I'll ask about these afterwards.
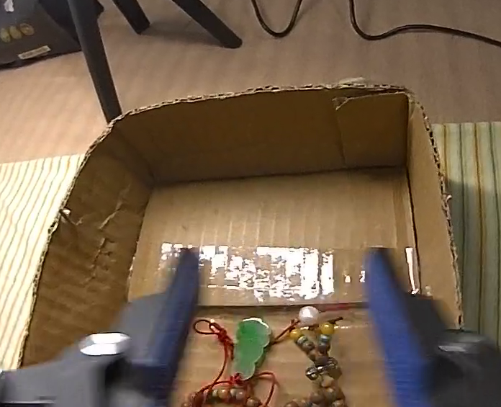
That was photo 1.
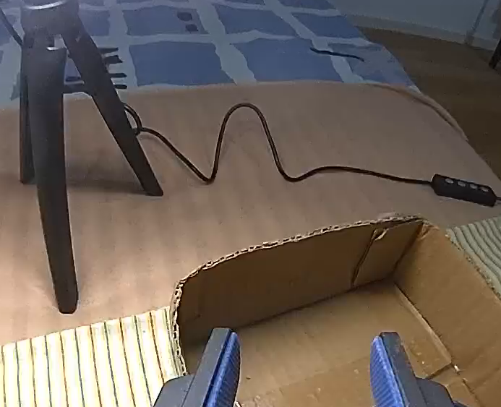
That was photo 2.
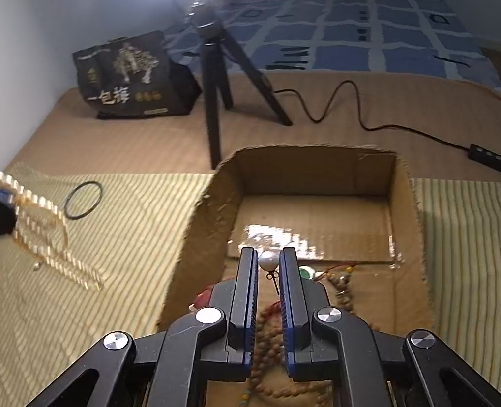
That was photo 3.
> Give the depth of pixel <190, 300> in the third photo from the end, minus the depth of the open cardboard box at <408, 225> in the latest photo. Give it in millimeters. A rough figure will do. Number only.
-113
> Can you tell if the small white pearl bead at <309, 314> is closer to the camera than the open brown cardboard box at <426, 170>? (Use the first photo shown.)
no
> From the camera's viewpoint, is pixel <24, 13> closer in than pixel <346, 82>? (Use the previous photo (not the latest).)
yes
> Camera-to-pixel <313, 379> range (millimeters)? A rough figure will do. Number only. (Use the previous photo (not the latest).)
233
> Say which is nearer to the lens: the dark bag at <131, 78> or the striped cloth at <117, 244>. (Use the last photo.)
striped cloth
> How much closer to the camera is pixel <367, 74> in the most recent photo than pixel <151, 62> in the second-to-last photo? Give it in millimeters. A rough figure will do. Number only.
71
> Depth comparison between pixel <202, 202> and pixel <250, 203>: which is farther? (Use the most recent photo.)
pixel <250, 203>
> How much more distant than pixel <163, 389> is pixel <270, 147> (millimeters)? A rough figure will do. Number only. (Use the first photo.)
160
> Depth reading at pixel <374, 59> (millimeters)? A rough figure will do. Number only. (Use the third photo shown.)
498
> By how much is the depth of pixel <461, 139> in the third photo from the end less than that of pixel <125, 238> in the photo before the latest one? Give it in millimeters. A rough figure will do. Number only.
74
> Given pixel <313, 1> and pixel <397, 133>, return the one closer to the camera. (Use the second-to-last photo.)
pixel <397, 133>
